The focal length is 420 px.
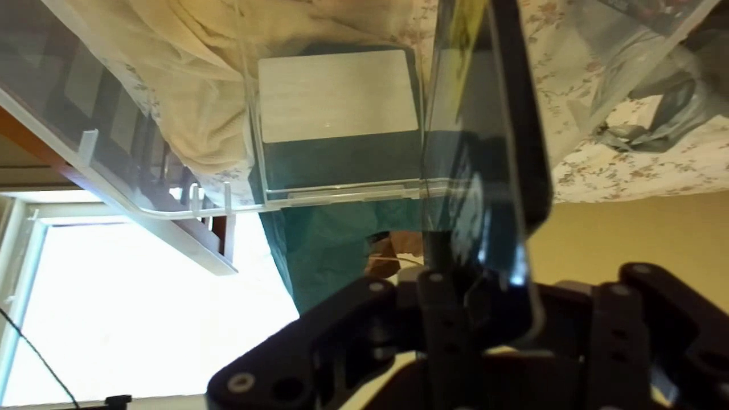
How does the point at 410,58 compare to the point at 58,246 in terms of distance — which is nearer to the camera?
the point at 410,58

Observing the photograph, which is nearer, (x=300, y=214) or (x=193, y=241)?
(x=300, y=214)

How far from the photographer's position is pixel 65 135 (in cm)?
50.4

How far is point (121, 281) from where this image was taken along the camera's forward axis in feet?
4.907

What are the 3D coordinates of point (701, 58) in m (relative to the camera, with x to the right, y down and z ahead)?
(0.322, -0.144, 0.403)

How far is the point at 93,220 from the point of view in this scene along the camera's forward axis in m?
1.530

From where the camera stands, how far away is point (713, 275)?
3.479 ft

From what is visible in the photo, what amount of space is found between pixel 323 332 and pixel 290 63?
0.403 meters

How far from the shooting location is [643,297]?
0.369ft

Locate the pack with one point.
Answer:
[483, 142]

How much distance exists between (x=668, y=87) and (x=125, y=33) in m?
0.583

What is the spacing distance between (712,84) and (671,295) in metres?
0.408

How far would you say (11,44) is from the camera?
0.466m

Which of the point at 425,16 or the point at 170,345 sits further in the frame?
the point at 170,345

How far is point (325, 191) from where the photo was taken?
16.18 inches

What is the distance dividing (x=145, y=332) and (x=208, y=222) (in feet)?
2.258

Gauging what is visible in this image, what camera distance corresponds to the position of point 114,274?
1.506 metres

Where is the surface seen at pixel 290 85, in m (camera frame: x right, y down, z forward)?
(-0.081, -0.129, 0.439)
